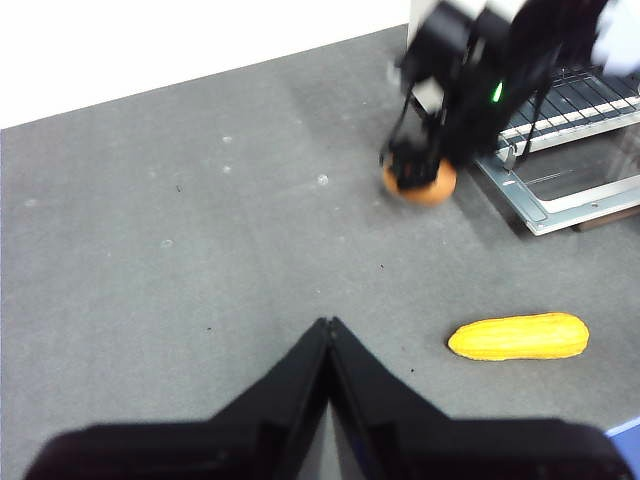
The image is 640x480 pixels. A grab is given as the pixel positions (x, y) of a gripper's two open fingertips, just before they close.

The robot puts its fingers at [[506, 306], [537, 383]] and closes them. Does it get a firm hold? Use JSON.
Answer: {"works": true}

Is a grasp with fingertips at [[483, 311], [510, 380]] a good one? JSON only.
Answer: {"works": true}

